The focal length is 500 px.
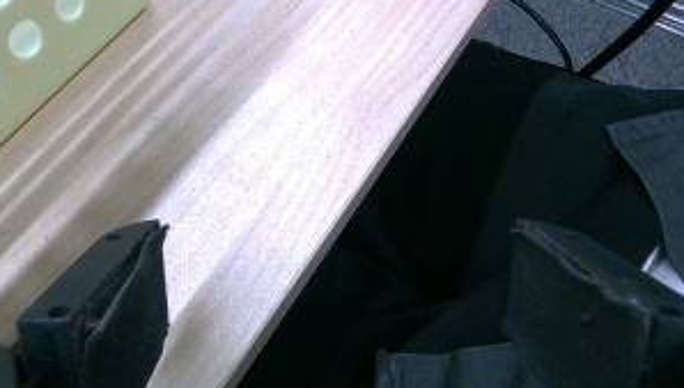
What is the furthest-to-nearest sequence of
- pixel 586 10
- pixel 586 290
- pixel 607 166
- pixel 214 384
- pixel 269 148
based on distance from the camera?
pixel 586 10 → pixel 607 166 → pixel 269 148 → pixel 214 384 → pixel 586 290

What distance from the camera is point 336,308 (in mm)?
231

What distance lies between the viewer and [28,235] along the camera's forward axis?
0.115m

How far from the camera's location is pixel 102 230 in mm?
118

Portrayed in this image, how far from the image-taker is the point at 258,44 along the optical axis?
0.150m

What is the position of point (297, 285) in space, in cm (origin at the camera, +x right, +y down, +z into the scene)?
(-1.1, 2.2, 12.0)

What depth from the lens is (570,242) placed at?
0.091 m

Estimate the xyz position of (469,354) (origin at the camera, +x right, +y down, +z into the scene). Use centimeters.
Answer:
(5.3, 6.8, 21.3)

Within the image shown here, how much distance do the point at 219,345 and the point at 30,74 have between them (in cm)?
8.4

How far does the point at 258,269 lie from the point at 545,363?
64 mm

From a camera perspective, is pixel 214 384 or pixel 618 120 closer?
pixel 214 384

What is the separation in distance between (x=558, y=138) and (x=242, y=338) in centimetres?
23.0

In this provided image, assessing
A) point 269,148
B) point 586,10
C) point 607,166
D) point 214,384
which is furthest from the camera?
point 586,10

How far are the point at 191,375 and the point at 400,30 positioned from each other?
0.382 feet

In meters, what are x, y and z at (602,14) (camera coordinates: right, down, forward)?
(0.590, -0.407, 1.206)

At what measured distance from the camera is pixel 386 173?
0.977ft

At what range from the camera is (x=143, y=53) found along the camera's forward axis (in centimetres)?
14.4

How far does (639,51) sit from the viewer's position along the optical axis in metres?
1.161

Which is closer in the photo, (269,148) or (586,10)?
(269,148)

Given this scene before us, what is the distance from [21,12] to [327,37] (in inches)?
3.24

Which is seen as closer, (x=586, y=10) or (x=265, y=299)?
(x=265, y=299)

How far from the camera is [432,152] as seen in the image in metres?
0.294

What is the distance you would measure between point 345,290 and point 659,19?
1291 millimetres
